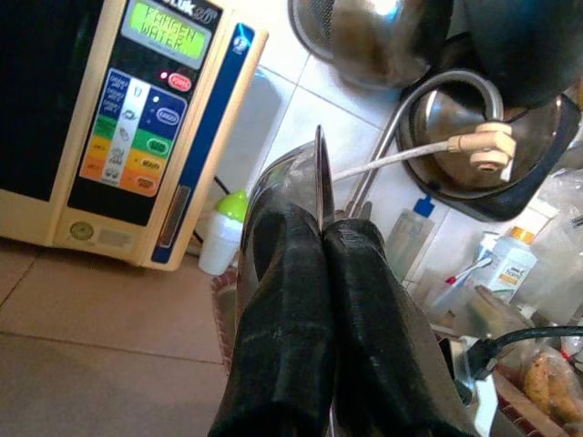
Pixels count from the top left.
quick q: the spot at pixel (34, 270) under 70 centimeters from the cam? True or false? true
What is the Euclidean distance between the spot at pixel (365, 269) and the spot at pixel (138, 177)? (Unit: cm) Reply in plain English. Measured point to point, the spot at pixel (365, 269) and the spot at pixel (138, 177) are 31.9 centimeters apart.
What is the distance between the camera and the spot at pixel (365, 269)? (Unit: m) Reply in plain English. The spot at pixel (365, 269) lies at roughly 0.070 meters from the camera.
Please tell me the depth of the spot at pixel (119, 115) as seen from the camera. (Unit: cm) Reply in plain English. From the lens, the spot at pixel (119, 115) is about 31.8 centimeters away.
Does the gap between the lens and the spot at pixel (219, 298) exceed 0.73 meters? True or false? false
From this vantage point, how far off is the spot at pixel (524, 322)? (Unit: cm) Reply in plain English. The z-distance from the camera to the spot at pixel (524, 322) is 61.3 centimeters.
